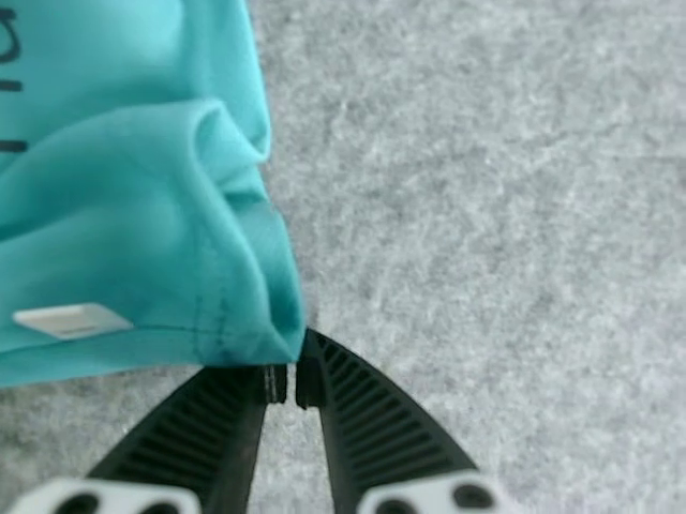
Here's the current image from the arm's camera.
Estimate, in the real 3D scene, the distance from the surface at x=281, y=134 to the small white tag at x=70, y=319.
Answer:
73 mm
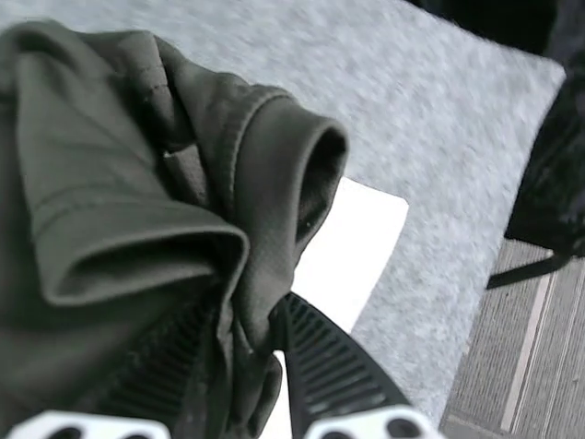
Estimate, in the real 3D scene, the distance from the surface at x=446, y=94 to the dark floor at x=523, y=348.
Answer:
984 mm
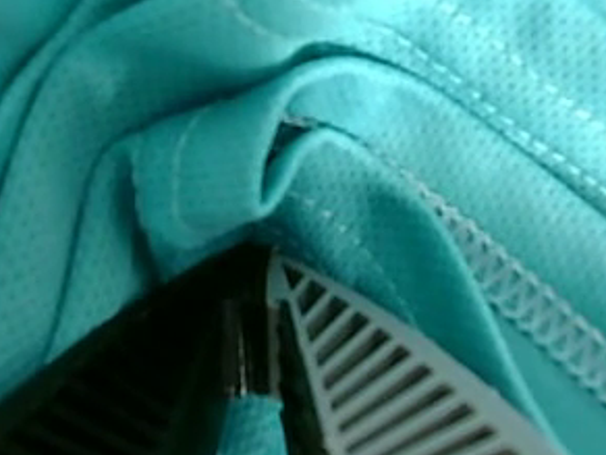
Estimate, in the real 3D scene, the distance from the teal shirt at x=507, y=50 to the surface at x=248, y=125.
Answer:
35 mm
